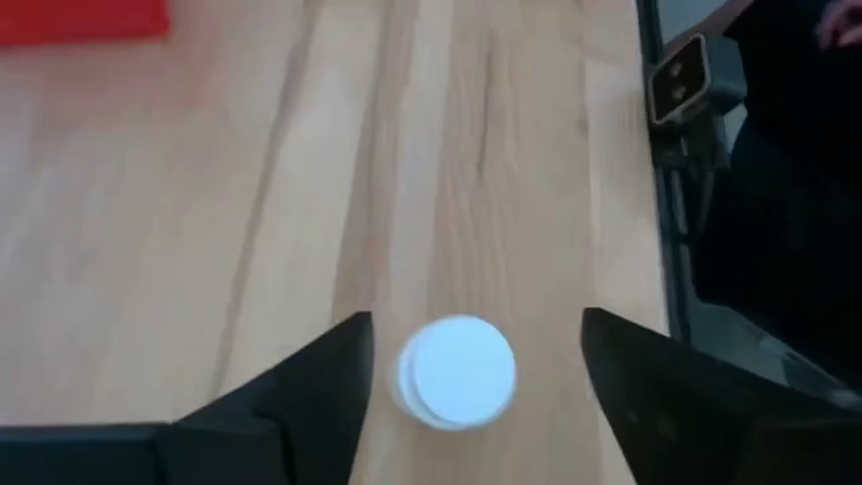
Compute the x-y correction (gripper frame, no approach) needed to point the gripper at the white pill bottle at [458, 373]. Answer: Shift 0.2 cm left and 4.0 cm down.
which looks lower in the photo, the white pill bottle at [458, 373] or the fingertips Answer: In the photo, the white pill bottle at [458, 373] appears lower than the fingertips.
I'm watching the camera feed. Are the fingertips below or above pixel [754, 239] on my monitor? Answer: In the frame, the fingertips are below pixel [754, 239].
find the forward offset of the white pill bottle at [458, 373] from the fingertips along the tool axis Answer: Still 3.4 cm.
